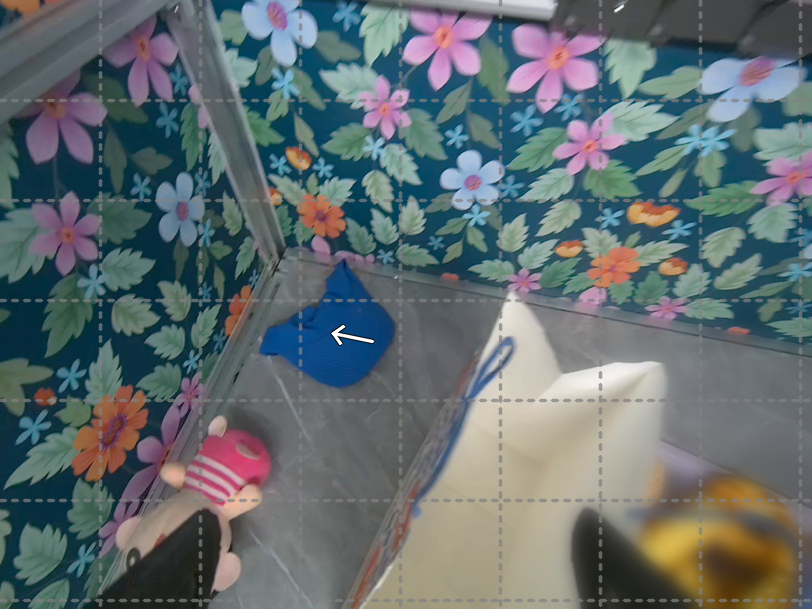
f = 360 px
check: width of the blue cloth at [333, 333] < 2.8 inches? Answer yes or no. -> no
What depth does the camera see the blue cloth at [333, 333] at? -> 21.4 inches
